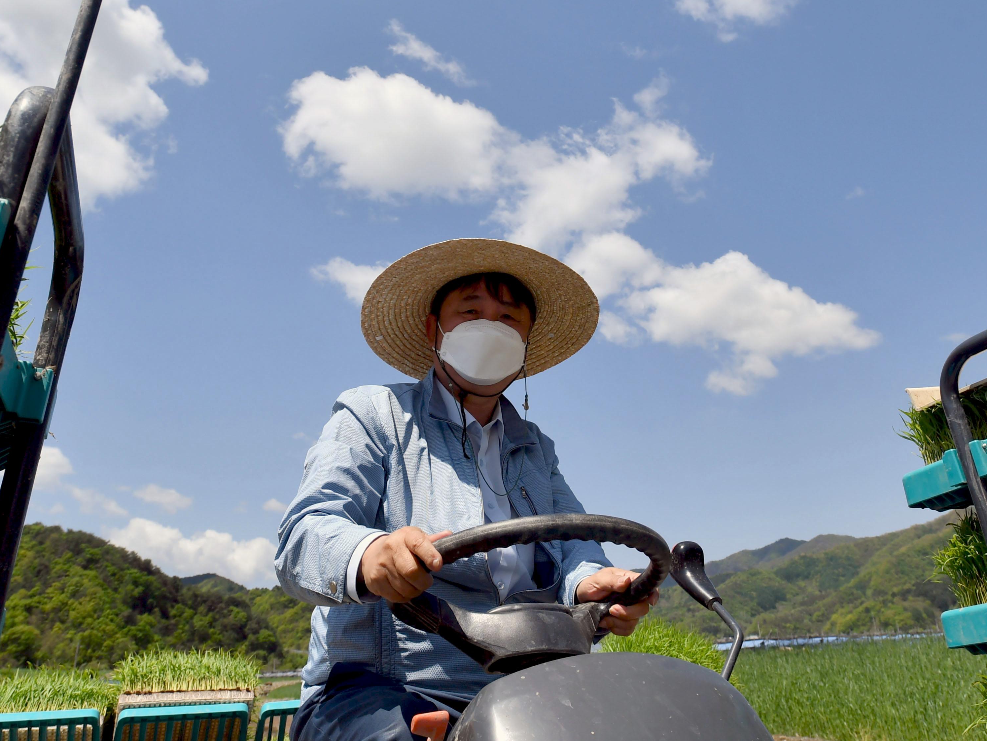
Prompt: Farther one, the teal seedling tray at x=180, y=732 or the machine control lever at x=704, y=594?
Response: The teal seedling tray

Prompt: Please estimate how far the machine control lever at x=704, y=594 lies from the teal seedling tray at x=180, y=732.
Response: About 1420 mm

